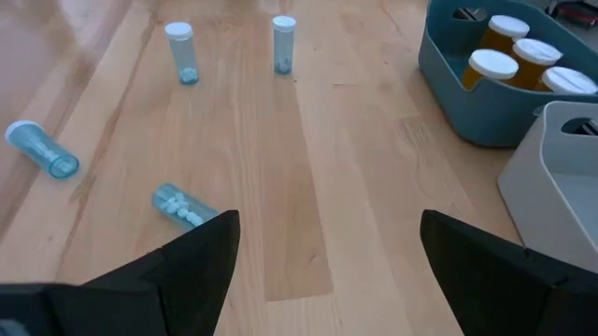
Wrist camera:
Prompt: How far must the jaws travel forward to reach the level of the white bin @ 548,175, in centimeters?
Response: About 11.0 centimeters along the axis.

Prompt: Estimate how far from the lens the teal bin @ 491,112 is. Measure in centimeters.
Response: 27.9 centimeters from the camera.

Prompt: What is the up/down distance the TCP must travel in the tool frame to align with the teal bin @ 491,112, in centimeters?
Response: Around 0.8 centimeters up, I think.

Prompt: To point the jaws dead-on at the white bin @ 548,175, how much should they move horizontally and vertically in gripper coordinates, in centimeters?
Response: Move the gripper 17.2 centimeters right and 2.6 centimeters down.

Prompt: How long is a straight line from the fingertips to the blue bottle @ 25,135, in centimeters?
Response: Roughly 28.4 centimeters.

